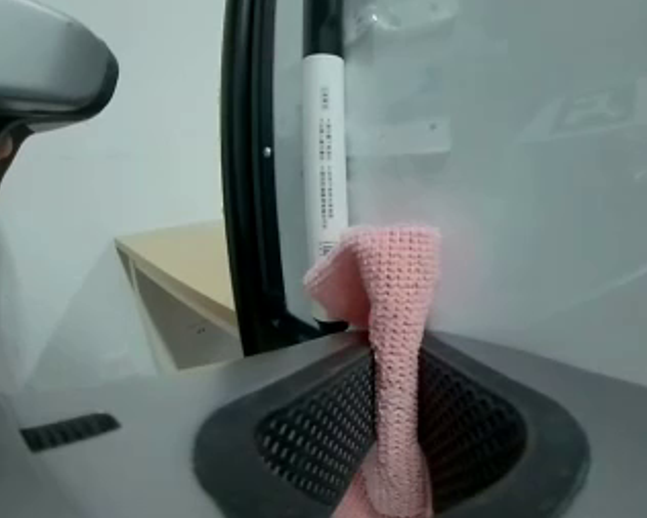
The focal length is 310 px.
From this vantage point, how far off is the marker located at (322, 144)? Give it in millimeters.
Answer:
Seen from the camera, the marker located at (322, 144) lies at a depth of 106 mm.
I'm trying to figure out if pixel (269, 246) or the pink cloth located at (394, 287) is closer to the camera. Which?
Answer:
When pixel (269, 246) and the pink cloth located at (394, 287) are compared by distance to the camera, the closer is the pink cloth located at (394, 287).
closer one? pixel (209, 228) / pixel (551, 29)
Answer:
In this photo, of pixel (209, 228) and pixel (551, 29), the one closer to the camera is pixel (551, 29).
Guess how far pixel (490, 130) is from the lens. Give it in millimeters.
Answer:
Pixel (490, 130) has a depth from the camera of 71 mm.
